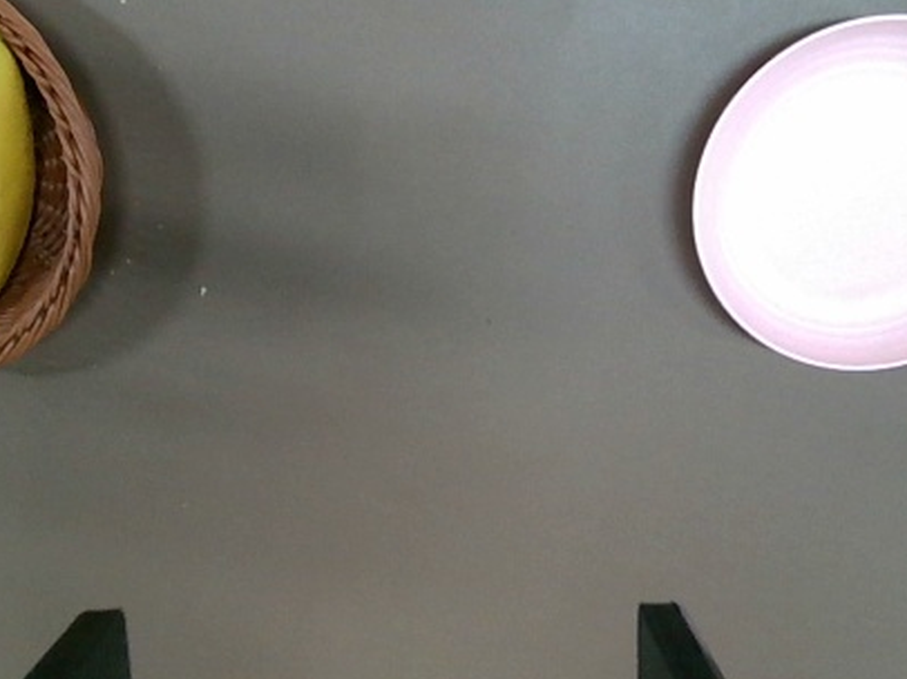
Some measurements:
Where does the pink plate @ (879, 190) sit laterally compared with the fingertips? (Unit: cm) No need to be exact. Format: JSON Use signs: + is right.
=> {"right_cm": 26}
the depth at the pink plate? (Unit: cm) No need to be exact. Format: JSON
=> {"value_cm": 49}
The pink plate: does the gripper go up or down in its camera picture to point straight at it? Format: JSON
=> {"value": "up"}
